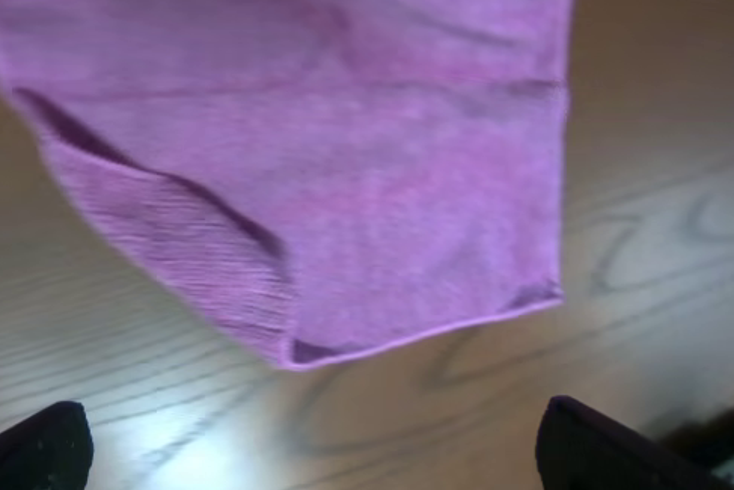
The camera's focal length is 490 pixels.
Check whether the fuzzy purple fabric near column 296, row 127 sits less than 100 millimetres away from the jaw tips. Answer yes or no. No
